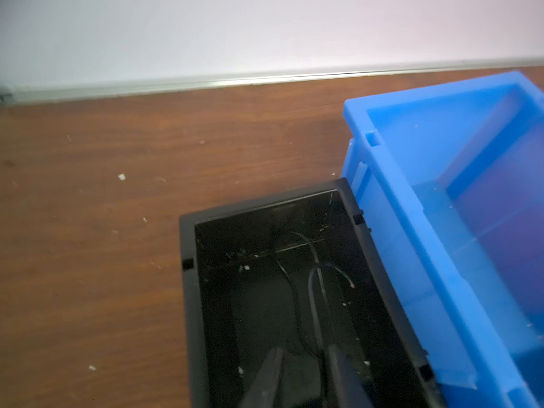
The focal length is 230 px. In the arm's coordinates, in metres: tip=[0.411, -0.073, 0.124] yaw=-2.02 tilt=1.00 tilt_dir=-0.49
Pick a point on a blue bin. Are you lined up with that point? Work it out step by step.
Blue bin: pixel (490, 193)
Going straight down, the gripper lands at: (294, 358)
Gap right in the image ≈ 0.183 m
Gap up in the image ≈ 0.126 m
Image right, in the arm's axes = (cos(yaw), sin(yaw)) = (cos(-2.02), sin(-2.02)) = (-0.434, -0.901)
Image up, in the arm's axes = (-sin(yaw), cos(yaw)) = (0.901, -0.434)
Move = gap right · image right + gap up · image up = 0.183 · (-0.434, -0.901) + 0.126 · (0.901, -0.434) = (0.034, -0.220) m
Target = tip + move = (0.411, -0.073) + (0.034, -0.220) = (0.445, -0.293) m
Length of the move = √(0.034² + (-0.220)²) = 0.223 m
Lined up (within 0.02 m)? 0.223 ≥ 0.02, so no
